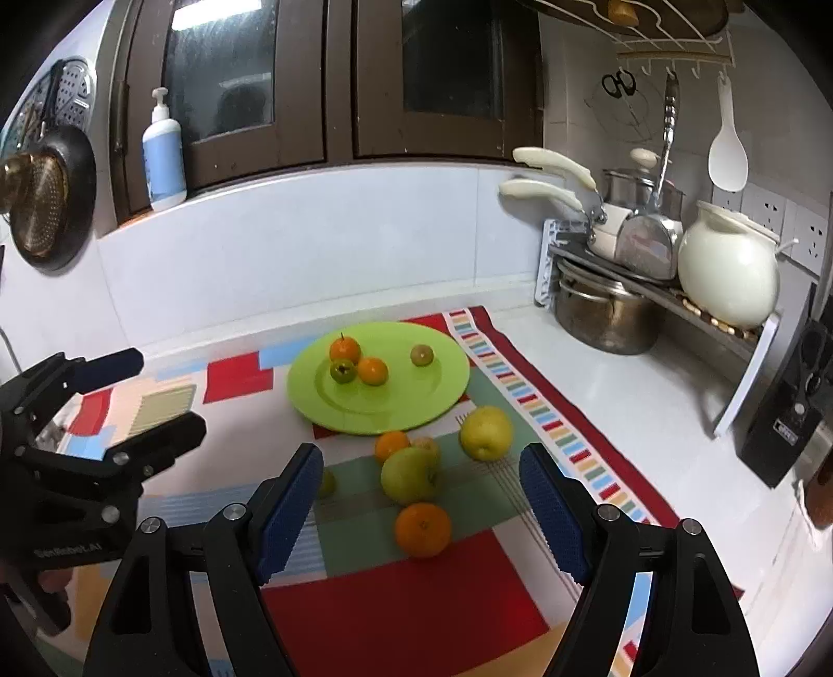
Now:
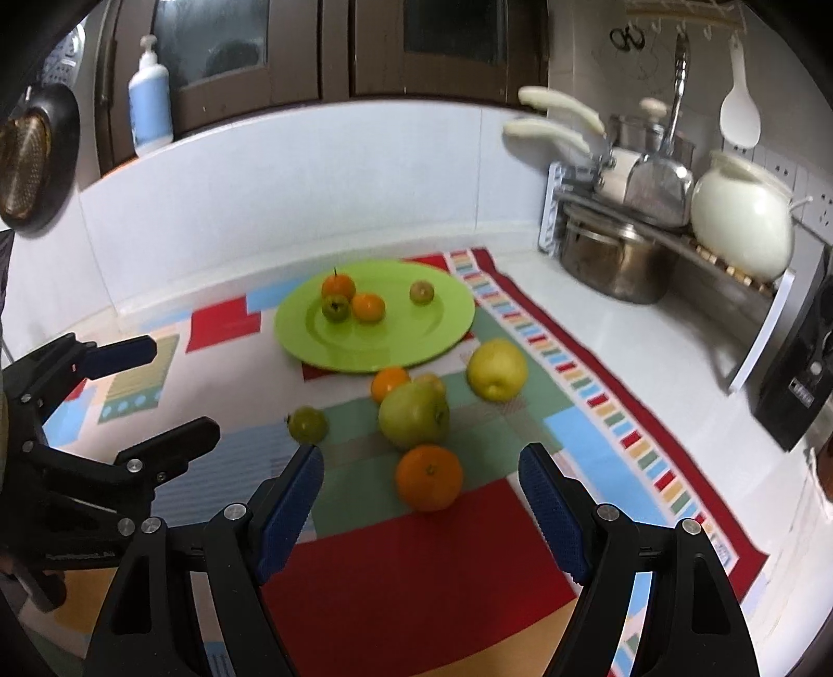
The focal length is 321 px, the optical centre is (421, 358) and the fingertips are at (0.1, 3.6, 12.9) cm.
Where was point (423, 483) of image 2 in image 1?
[417, 535]
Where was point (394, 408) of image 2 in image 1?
[394, 469]
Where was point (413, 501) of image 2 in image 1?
[408, 549]
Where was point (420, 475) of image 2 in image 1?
[415, 528]
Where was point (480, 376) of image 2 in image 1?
[472, 439]
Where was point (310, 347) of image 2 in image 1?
[319, 408]
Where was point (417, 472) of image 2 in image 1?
[412, 526]
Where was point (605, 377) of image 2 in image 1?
[589, 434]
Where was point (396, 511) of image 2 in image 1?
[394, 557]
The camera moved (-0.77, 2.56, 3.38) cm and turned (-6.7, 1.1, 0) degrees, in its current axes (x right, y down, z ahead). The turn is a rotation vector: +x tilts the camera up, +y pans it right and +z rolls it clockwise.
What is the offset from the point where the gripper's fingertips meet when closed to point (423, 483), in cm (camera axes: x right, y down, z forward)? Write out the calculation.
Same point in image 1: (417, 535)
Lens distortion: noticeable, but triangulation still works here
Corrected for the turn = (417, 535) rotated by (6.7, -1.1, 0) degrees = (411, 489)
Shift in x = 411 − 423 = -12 px
Pixels from centre = 411 − 421 = -10 px
Depth = (focal length × move right − pixels from centre × move ahead) / shift = (321 × (-0.77) − (-10) × 3.38) / (-12) = (-247.17 − (-33.8)) / (-12) = -213.37 / (-12) = 17.8 cm
Right of the camera ≈ 0.1 cm
Down from the camera ≈ 7.3 cm
From the fingertips = (right, down, depth) − fingertips = (0.1, 7.3, 17.8) − (0.1, 3.6, 12.9) = (0.0, 3.7, 4.9) cm
Is that point where the fingertips would close? no
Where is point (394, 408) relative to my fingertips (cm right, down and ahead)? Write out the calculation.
Same point in image 1: (394, 469)
Lens distortion: too large to triangulate
Estimated depth ≈ 20.7 cm
Right of the camera = (x − centre x) × depth / focal length = (394 − 421) × 20.7 / 321 = -1.7 cm
Down from the camera = (y − centre y) × depth / focal length = (408 − 358) × 20.7 / 321 = 3.2 cm
From the fingertips = (right, down, depth) − fingertips = (-1.7, 3.2, 20.7) − (0.1, 3.6, 12.9) = (-1.8, -0.4, 7.8) cm
Is that point where the fingertips would close? no
